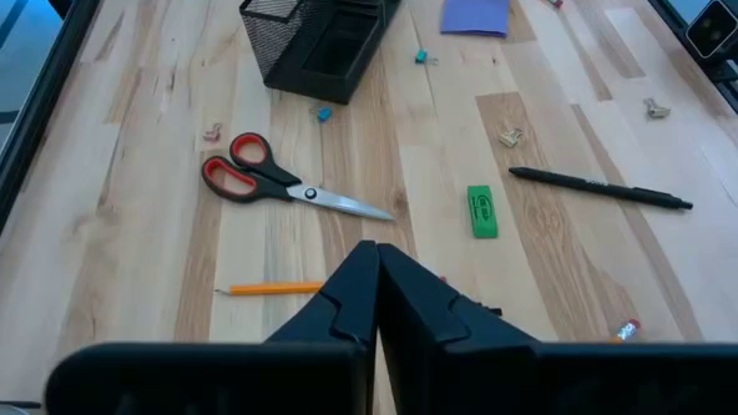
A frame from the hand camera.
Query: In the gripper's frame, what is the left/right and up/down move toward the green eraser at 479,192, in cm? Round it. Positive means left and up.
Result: [-11, -7]
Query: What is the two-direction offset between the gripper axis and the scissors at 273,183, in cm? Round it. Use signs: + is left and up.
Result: [8, -7]
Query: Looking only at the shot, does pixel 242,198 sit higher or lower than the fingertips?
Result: higher
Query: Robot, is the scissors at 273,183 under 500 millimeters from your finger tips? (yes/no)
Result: yes
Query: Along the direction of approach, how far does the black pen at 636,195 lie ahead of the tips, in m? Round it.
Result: 0.23
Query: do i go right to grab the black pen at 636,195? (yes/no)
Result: yes
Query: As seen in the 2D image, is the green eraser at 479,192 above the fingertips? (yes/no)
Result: yes
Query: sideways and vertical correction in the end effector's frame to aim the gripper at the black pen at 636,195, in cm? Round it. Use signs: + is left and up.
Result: [-24, -6]
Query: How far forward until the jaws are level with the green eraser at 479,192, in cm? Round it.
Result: 24
